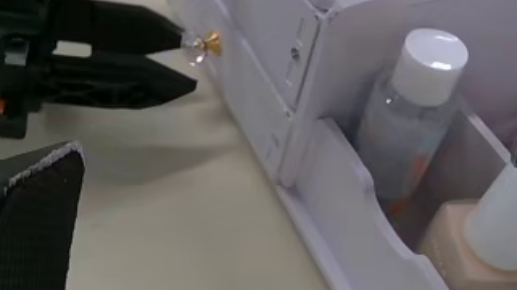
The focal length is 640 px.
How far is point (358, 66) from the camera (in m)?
0.251
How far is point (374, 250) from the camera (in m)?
0.248
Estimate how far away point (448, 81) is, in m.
0.227
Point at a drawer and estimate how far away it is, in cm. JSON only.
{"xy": [271, 12], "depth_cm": 26.5}
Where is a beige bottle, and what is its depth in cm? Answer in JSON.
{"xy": [482, 245], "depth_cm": 21.9}
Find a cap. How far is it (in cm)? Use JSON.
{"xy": [432, 60], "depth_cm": 22.6}
